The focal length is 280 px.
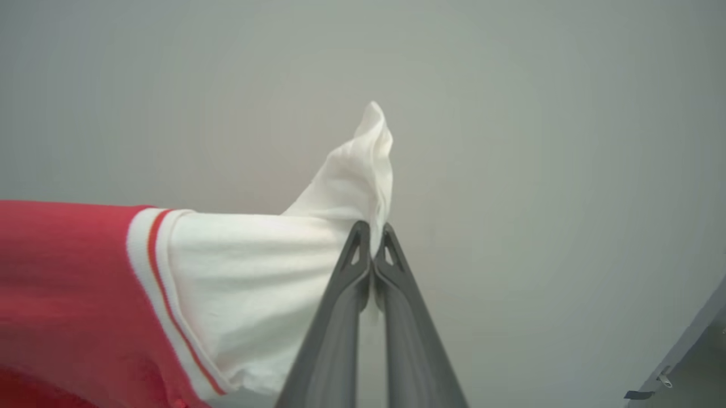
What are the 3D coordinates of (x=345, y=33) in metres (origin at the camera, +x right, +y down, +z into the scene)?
(-0.018, -0.177, 0.287)

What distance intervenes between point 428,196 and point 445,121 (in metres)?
0.087

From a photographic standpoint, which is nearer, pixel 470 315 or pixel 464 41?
pixel 464 41

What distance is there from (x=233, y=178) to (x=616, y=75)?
434mm

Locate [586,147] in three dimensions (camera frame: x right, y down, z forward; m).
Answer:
(0.245, -0.061, 0.299)

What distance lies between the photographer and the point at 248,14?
284 millimetres

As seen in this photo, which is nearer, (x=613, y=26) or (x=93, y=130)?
(x=613, y=26)

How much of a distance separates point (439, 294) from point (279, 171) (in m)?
0.265

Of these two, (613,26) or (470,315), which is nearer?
(613,26)

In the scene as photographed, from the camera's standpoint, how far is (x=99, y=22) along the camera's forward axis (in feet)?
0.933

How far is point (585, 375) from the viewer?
404 millimetres

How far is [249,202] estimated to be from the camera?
1.132 feet

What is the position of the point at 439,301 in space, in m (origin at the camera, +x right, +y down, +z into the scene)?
(0.105, 0.135, 0.379)

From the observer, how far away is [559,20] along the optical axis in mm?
264

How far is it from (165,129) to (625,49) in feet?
1.654

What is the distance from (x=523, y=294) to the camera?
1.216 ft

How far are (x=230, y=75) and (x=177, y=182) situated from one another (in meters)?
0.150

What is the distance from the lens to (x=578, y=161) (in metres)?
0.304

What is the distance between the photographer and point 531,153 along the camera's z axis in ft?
1.009

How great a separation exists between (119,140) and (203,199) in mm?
120

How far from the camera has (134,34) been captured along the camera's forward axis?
0.290 meters
